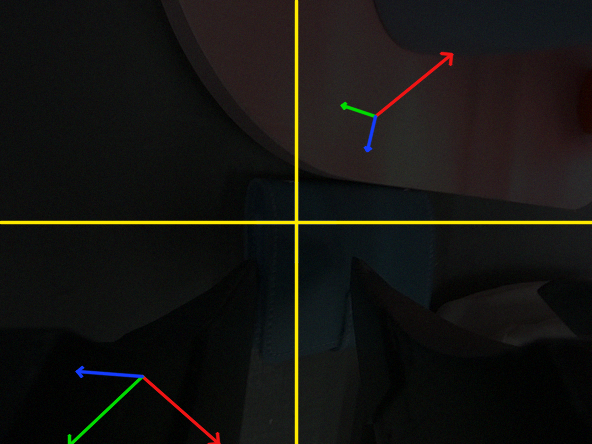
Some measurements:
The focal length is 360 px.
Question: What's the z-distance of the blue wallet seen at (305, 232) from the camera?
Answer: 144 millimetres

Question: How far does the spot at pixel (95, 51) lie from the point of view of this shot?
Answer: 121 millimetres

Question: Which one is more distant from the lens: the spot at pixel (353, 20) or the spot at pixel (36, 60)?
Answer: the spot at pixel (353, 20)

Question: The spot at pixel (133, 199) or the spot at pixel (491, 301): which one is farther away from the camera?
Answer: the spot at pixel (491, 301)

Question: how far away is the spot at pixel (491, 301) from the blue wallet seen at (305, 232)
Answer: 165 millimetres

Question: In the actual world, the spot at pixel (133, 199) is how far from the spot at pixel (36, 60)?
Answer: 52 millimetres

